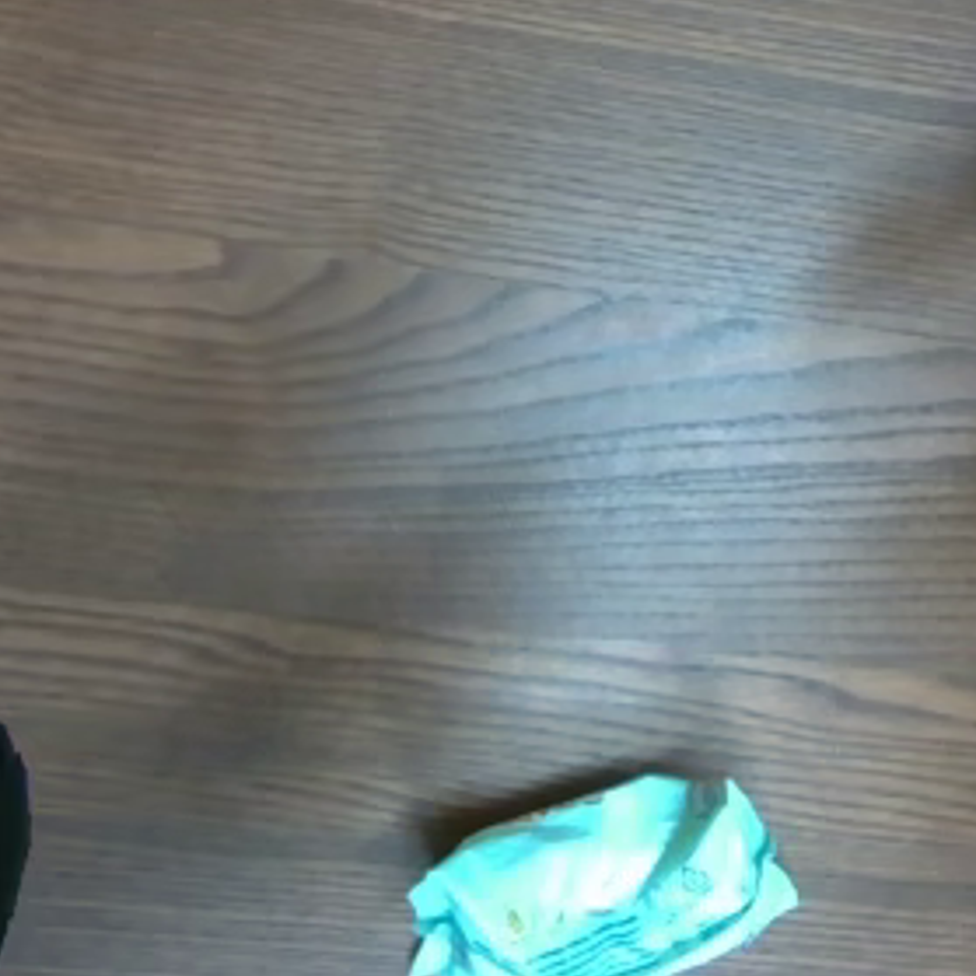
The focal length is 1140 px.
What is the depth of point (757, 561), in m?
0.405
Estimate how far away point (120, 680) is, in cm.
37.3
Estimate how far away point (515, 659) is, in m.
0.391
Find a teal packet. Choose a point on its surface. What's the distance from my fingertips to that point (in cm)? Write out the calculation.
Where the fingertips would meet: pixel (596, 788), depth: about 9.5 cm
Teal packet: pixel (596, 893), depth: about 34.8 cm
Ahead = object depth - fingertip depth = 34.8 - 9.5 = 25.3 cm
Right of the fingertips: about -0.3 cm
Down from the fingertips: about 12.2 cm
Straight-line distance = sqrt(ahead^2 + right^2 + down^2) = sqrt(25.3^2 + (-0.3)^2 + 12.2^2) = 28.1 cm
